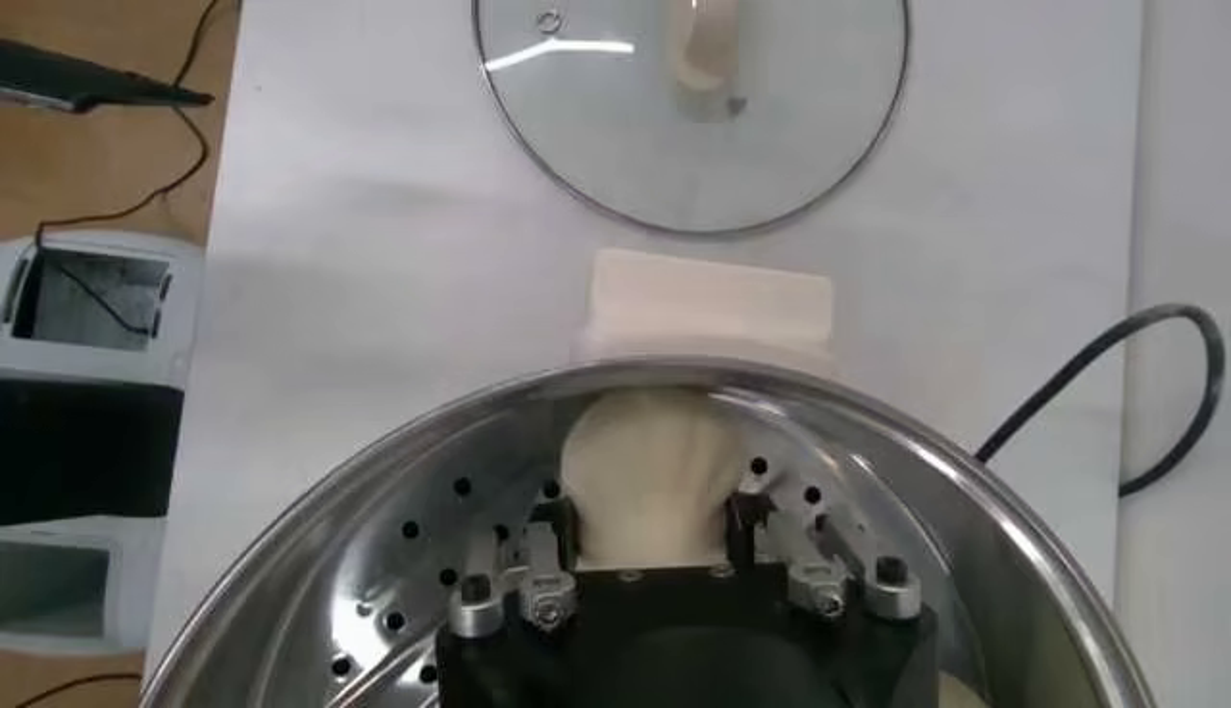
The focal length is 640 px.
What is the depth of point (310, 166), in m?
0.385
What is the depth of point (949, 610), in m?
0.234
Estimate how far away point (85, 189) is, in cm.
108.6
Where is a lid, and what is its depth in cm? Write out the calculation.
Pixel: (699, 108)
Endpoints: (506, 116), (889, 116)
Span in pixels = 889 - 506 = 383 px
Actual span ≈ 23.9 cm
Depth = focal length × actual span / span in pixels = 640 × 23.9 / 383 = 39.9 cm
